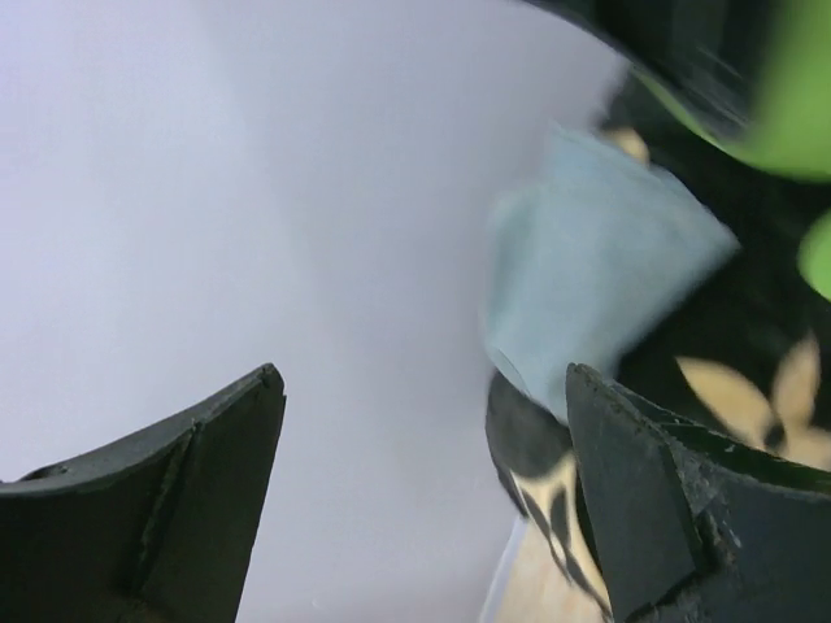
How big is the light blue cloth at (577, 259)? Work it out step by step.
Actual size ≈ 21.7 cm
Endpoints: (488, 351), (665, 170)
Size in pixels = √((665 − 488)² + (351 − 170)²) = 253 px
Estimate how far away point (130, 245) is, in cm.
52.7
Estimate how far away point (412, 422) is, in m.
0.664
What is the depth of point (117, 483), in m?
0.069
